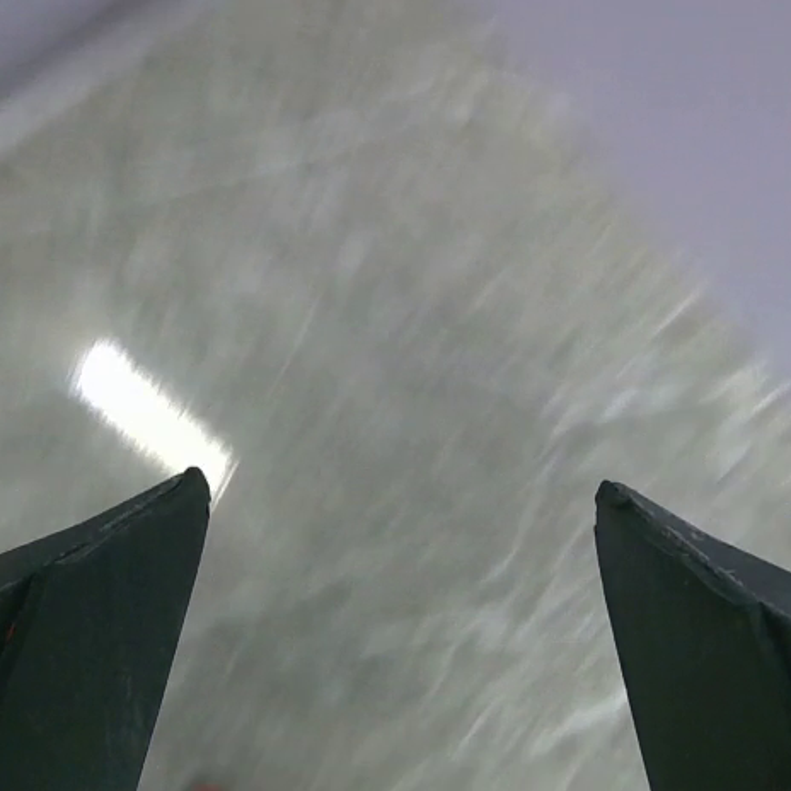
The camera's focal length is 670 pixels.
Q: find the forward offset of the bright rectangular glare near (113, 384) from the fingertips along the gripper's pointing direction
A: 14.5 centimeters from the fingertips.
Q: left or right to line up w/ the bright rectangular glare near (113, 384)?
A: Going by the photo, left.
